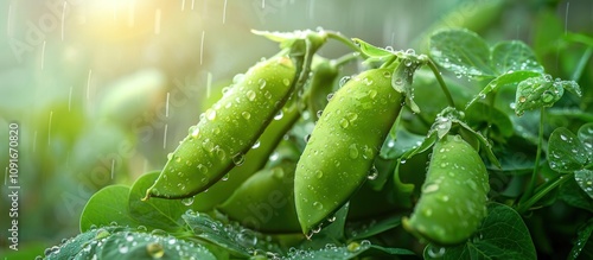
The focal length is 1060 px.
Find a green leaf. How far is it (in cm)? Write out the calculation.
Location: (503, 82)
Edge pixels: (465, 106), (539, 73)
Size in the image = sqrt((539 - 465)^2 + (106 - 73)^2) = 81 px
Physical size: about 3.0 cm
Distance from the camera = focal length * physical size / size in the image = 1060 * 3.0 / 81 = 39.3 cm
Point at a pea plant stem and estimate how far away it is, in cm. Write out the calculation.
Location: (536, 160)
Edge pixels: (520, 205), (544, 109)
Size in the image = sqrt((544 - 520)^2 + (205 - 109)^2) = 99 px
Physical size: about 3.8 cm
Distance from the camera = focal length * physical size / size in the image = 1060 * 3.8 / 99 = 40.7 cm
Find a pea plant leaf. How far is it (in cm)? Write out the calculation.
Location: (229, 235)
Edge pixels: (183, 219), (280, 253)
Size in the image = sqrt((280 - 183)^2 + (253 - 219)^2) = 103 px
Physical size: about 3.8 cm
Distance from the camera = focal length * physical size / size in the image = 1060 * 3.8 / 103 = 39.1 cm
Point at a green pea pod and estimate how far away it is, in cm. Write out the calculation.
Location: (344, 145)
Edge pixels: (301, 229), (386, 69)
Size in the image = sqrt((386 - 301)^2 + (229 - 69)^2) = 181 px
Physical size: about 6.1 cm
Distance from the camera = focal length * physical size / size in the image = 1060 * 6.1 / 181 = 35.7 cm
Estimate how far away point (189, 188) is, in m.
0.372
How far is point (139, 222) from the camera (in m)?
0.395
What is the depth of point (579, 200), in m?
0.407
